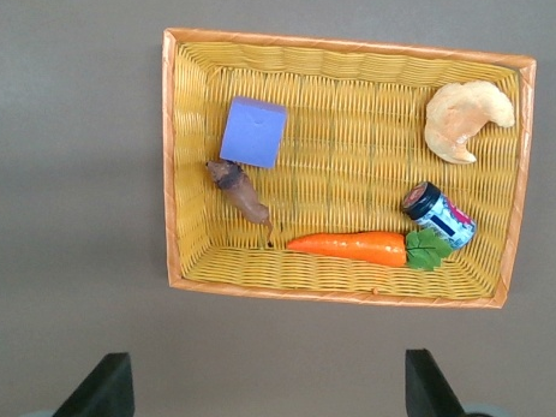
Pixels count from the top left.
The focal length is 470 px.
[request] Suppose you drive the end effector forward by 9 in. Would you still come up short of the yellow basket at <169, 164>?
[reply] Yes
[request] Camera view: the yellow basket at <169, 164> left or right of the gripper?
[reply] Left
